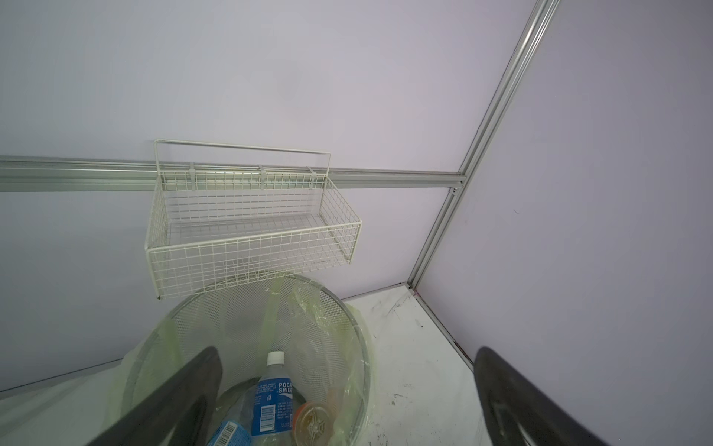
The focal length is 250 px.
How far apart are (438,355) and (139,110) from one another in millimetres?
798

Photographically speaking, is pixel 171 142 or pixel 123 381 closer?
pixel 123 381

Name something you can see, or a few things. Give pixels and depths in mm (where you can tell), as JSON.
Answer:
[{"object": "blue-labelled bottle", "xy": [272, 401], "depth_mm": 409}, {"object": "white wire basket", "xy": [251, 231]}, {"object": "amber bottle", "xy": [312, 425], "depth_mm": 417}]

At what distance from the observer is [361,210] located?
24.30 inches

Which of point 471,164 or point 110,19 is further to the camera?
point 471,164

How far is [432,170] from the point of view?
659 mm

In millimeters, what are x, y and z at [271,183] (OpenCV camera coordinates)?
(-139, -60, 444)

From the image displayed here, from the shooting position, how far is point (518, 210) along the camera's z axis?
61.4 cm

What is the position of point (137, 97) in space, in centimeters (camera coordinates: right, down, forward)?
(-27.0, -14.4, 31.9)

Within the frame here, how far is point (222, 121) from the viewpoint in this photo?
37.6 centimetres

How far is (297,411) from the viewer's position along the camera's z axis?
445mm

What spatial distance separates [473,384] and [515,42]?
775mm

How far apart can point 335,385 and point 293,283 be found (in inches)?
6.28

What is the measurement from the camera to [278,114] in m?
0.408

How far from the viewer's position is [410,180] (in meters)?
0.601

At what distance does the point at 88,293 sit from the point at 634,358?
979 millimetres

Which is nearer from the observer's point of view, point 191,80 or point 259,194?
point 191,80

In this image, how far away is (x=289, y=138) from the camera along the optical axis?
0.436m
